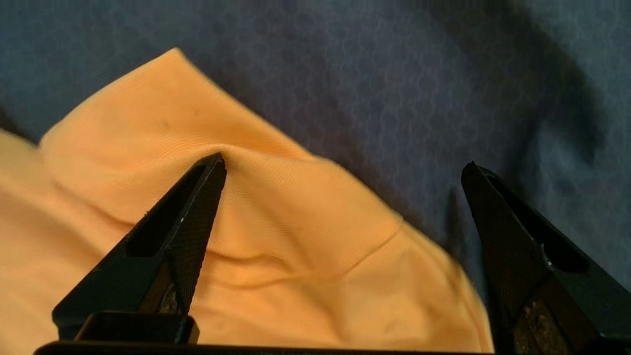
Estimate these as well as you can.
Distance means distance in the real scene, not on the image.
| direct distance point (33,181)–point (277,195) | 10.6cm |
| point (277,195) depth | 11.6cm |
| farther of point (7,118) and point (273,295) | point (7,118) |
| straight-line distance point (87,90) to point (273,295) | 13.0cm |
| line length point (7,118) to point (171,76) | 11.0cm |
| lens-to-point (171,76) distance | 11.9cm |
| point (87,90) or point (135,299) in front | point (135,299) |
| lens-to-point (33,181) distance | 13.1cm |
